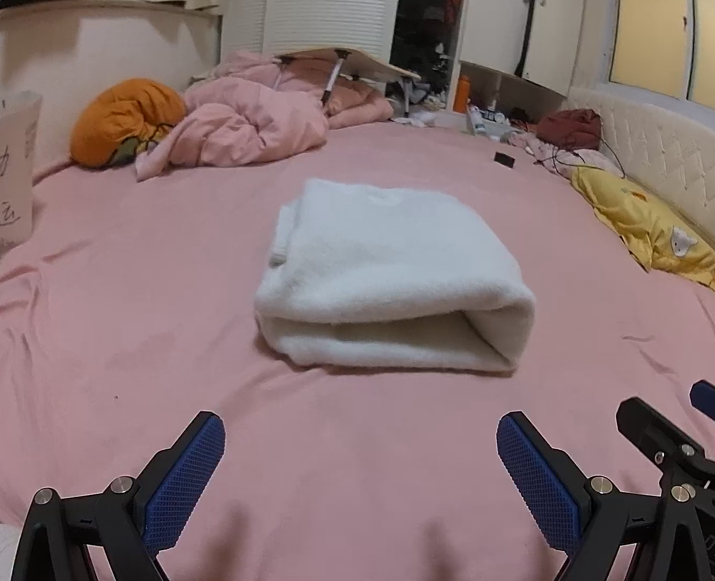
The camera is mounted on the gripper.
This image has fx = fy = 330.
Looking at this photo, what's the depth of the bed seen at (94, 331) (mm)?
222 mm.
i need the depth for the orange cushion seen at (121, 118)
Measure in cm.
It's about 56.2 cm away.
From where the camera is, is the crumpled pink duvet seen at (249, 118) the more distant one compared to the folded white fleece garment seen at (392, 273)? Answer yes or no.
yes
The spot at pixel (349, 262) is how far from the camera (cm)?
It's roughly 24.6 cm from the lens.
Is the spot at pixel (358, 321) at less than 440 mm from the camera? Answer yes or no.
yes
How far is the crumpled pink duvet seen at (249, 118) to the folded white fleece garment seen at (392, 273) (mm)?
approx 629 mm
